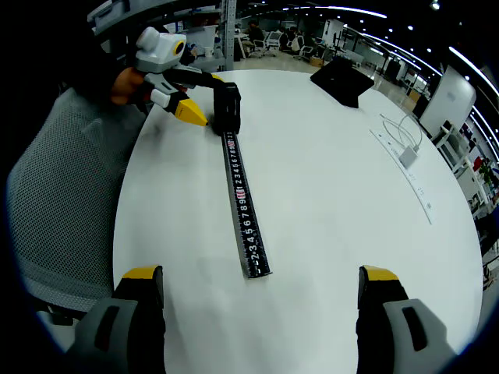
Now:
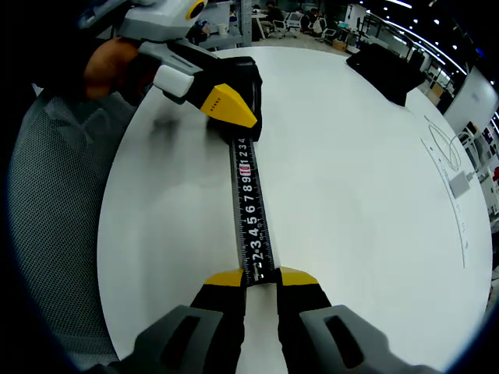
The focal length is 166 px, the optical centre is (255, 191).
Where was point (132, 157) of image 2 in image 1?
[149, 146]
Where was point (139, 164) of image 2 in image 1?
[157, 150]
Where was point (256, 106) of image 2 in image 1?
[238, 111]
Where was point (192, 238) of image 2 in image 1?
[199, 185]
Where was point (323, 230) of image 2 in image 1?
[282, 178]
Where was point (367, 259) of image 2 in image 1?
[317, 197]
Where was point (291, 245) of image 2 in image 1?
[261, 186]
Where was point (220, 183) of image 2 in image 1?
[216, 156]
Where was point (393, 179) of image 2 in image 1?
[337, 153]
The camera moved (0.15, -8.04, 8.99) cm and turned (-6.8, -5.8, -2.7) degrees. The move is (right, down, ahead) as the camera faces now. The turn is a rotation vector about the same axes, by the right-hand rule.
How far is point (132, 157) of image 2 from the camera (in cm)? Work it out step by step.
In image 1: (149, 146)
Lens distortion: too large to triangulate
Depth ≈ 18.3 cm
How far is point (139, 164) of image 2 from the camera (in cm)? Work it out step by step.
In image 1: (157, 150)
Lens distortion: too large to triangulate
Depth ≈ 17.6 cm
